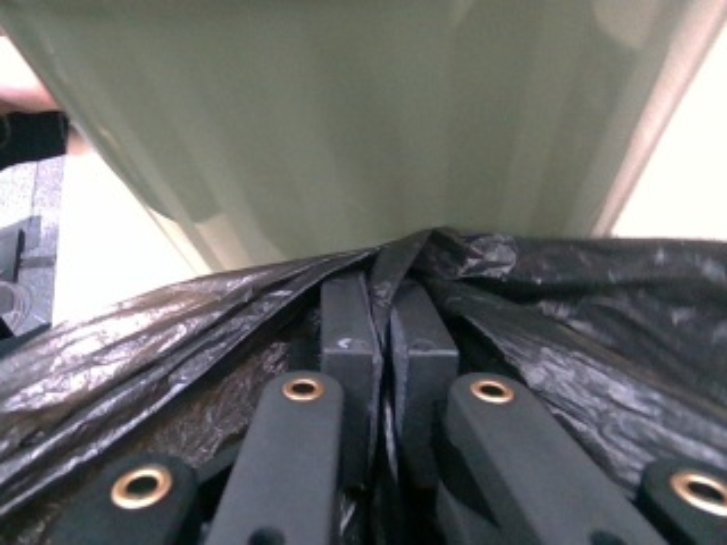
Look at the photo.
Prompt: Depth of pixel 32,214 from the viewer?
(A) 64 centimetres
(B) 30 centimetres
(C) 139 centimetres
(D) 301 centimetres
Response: C

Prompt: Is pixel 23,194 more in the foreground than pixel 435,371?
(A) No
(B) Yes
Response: A

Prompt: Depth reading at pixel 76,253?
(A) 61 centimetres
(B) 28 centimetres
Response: B

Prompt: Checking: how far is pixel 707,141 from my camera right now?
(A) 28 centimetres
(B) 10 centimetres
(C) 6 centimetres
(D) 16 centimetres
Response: A

